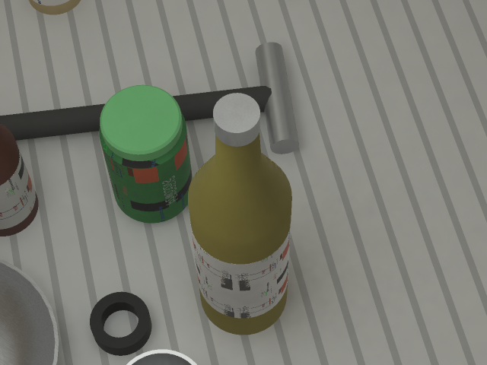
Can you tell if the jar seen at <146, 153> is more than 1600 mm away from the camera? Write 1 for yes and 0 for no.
0

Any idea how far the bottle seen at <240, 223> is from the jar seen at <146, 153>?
149 mm

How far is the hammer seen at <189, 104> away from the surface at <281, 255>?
243 mm

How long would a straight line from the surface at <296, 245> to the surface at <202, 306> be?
102 mm

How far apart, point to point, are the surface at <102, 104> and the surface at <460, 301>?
376 mm

